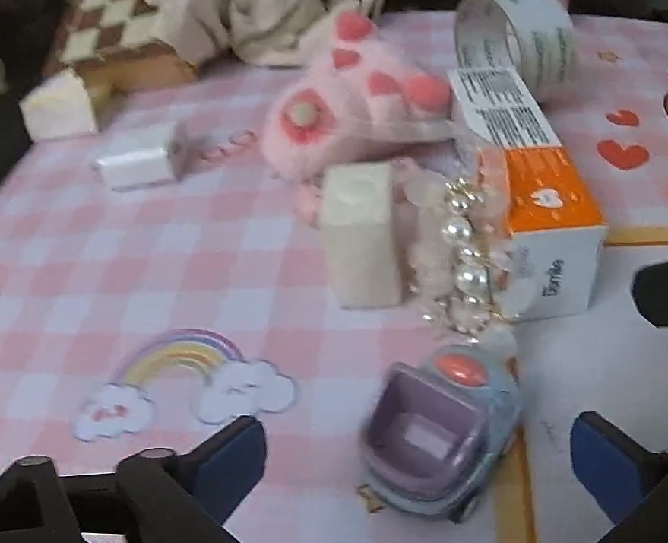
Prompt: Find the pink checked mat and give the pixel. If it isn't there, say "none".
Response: [39, 293]

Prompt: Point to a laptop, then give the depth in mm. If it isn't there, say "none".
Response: none

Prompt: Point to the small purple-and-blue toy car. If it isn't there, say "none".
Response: [442, 434]

